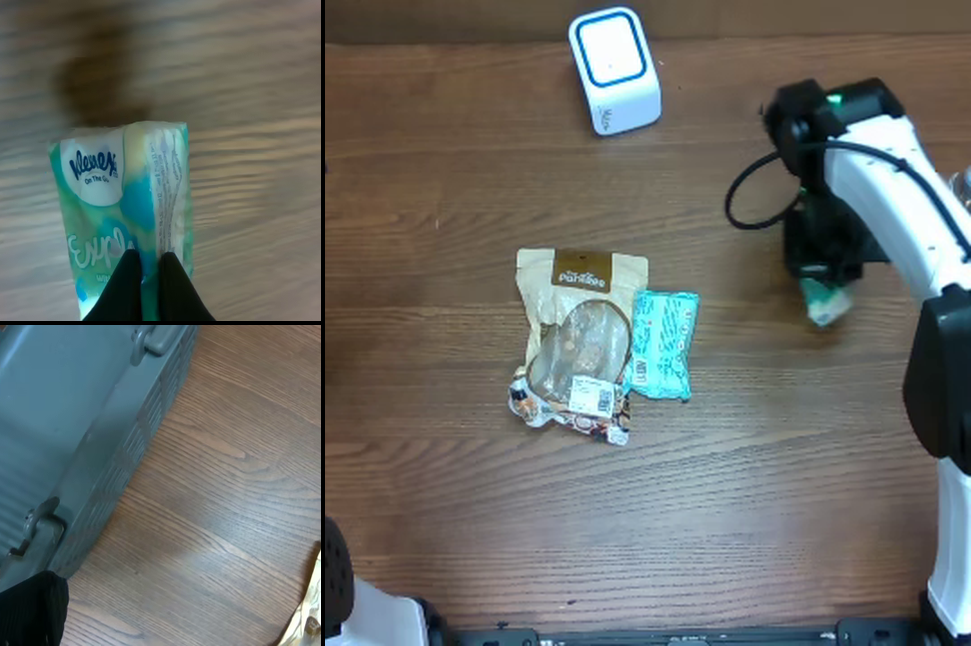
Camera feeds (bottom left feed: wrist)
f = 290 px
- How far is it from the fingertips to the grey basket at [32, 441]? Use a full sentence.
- Measured from the fingertips, the grey basket at [32, 441] is 38.2 centimetres away.
